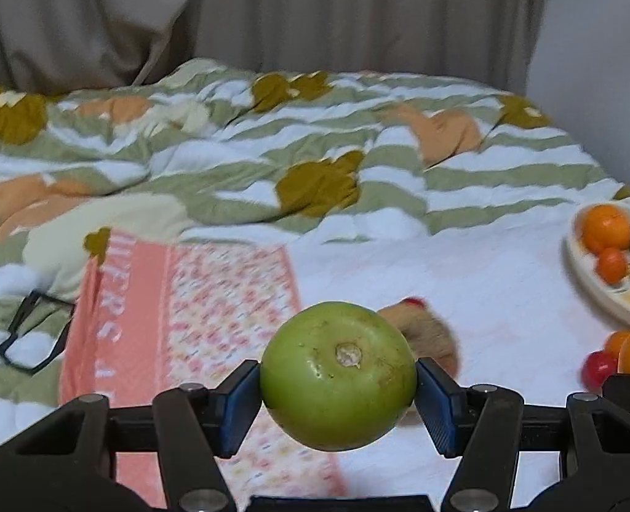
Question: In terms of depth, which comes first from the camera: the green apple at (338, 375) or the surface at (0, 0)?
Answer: the green apple at (338, 375)

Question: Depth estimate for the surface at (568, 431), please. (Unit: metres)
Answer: 0.087 meters

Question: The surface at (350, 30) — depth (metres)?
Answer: 1.329 meters

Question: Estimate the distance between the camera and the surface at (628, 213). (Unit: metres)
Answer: 0.448 meters

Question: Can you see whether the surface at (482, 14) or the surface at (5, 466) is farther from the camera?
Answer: the surface at (482, 14)

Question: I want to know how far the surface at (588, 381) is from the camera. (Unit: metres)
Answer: 0.302 meters

